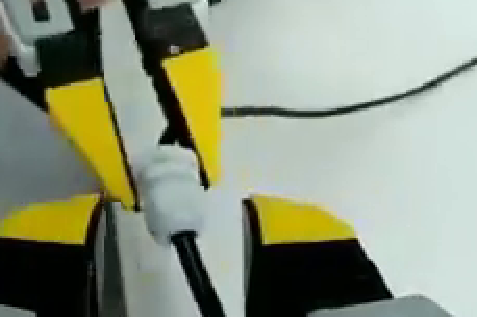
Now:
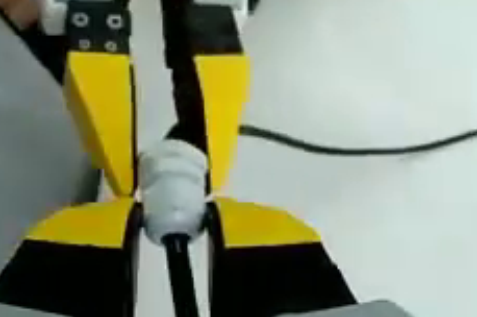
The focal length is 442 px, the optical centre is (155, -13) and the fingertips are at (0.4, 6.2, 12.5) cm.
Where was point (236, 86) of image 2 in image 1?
[208, 78]
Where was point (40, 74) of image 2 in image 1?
[30, 110]
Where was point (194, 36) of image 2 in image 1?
[157, 42]
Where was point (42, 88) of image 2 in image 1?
[35, 124]
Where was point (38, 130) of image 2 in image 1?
[40, 166]
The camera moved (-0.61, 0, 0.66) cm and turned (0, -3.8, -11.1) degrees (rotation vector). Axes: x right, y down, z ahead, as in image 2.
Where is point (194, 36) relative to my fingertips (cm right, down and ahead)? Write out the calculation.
Same point in image 1: (157, 42)
Lens distortion: small
With the camera's turn undone = (157, 42) rotated by (0, 3.8, 11.1) degrees = (176, 44)
Disparity in x = 176 − 194 = -18 px
Pixels from centre = 176 − 155 = 21 px
Depth = (focal length × move right − pixels from centre × move ahead) ÷ disparity = (442 × (-0.61) − 21 × 0.66) ÷ (-18) = (-269.62 − 13.86) ÷ (-18) = -283.48 ÷ (-18) = 15.7 cm
Right of the camera = (x − centre x) × depth ÷ focal length = (194 − 155) × 15.7 ÷ 442 = 1.4 cm
Down from the camera = (y − centre y) × depth ÷ focal length = (36 − (-13)) × 15.7 ÷ 442 = 1.7 cm
From the fingertips = (right, down, depth) − fingertips = (1.4, 1.7, 15.7) − (0.4, 6.2, 12.5) = (1.0, -4.5, 3.2) cm
Would the fingertips close on that exact spot? no
